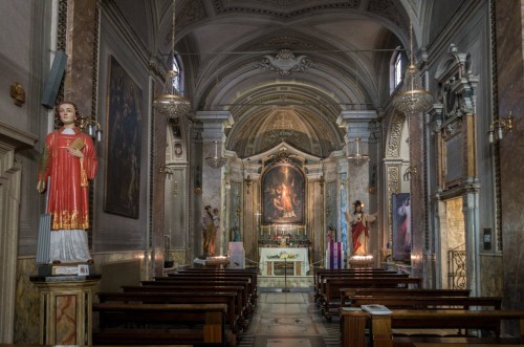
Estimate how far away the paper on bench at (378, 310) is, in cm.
577.3
